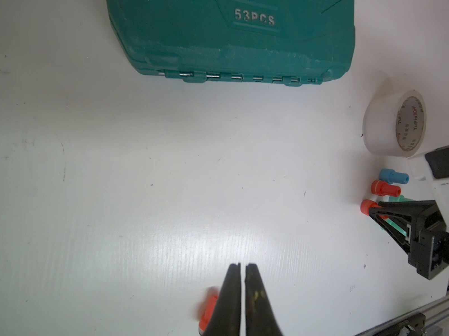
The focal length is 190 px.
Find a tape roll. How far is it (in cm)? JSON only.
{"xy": [394, 117], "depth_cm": 27.8}
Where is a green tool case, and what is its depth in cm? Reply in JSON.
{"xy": [286, 42], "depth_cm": 17.8}
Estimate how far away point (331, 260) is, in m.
0.318
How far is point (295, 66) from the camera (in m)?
0.195
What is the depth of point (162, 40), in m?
0.137
